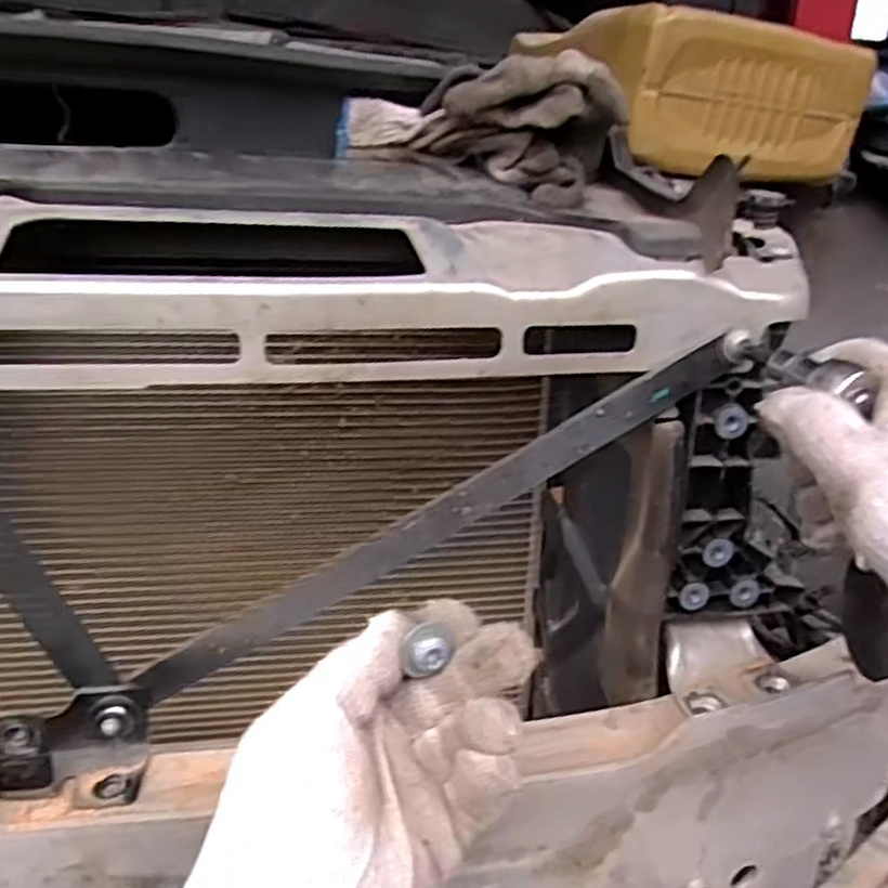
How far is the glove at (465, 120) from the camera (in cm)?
48.9
